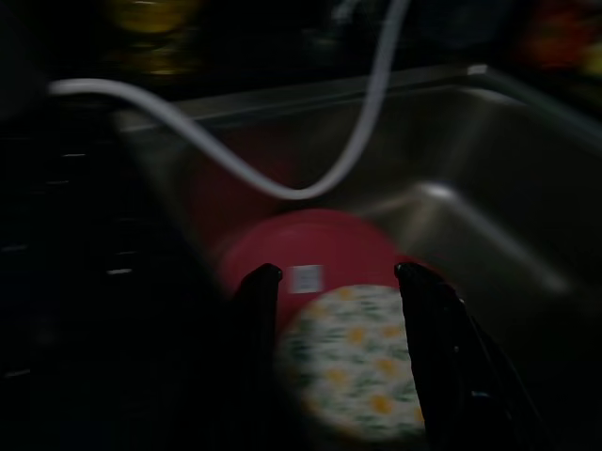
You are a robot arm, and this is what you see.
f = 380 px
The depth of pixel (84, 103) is twenty-eight centimetres.
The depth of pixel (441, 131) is fifty-five centimetres.
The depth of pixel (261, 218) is forty-five centimetres.
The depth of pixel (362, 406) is thirty-four centimetres.
